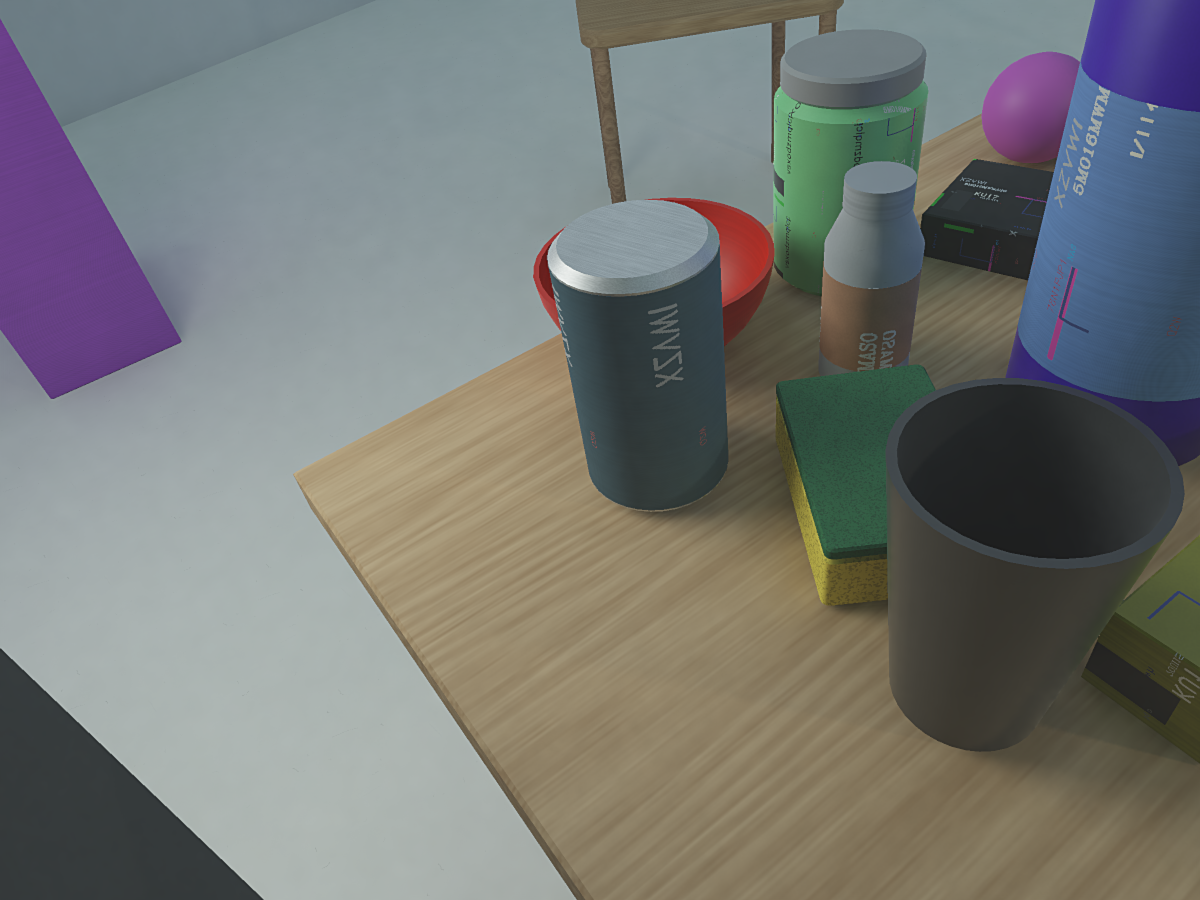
Estimate how far from the lens the can seen at (645, 350) is. A rough figure will do. Use a full sentence.
Answer: From the lens, the can seen at (645, 350) is about 13 inches away.
distance camera the bottle seen at (871, 272)
A rough figure will do. Use a full sentence.
Answer: From the viewpoint of this photo, the bottle seen at (871, 272) is 15 inches away.
Which is the more faraway one, the jar seen at (836, 131) or the ball seen at (1030, 106)? Use a full sentence.
Answer: In terms of distance to the camera, between the jar seen at (836, 131) and the ball seen at (1030, 106) the larger belongs to the ball.
I want the one farther from the camera, point (143, 155) or point (603, 396). Use a full sentence.
Answer: From the camera's viewpoint, the farther of point (143, 155) and point (603, 396) is point (143, 155).
which of point (931, 440) and point (877, 501) does the camera see from farther away
Use a full sentence.
Answer: Of point (931, 440) and point (877, 501), the one farther from the camera is point (877, 501).
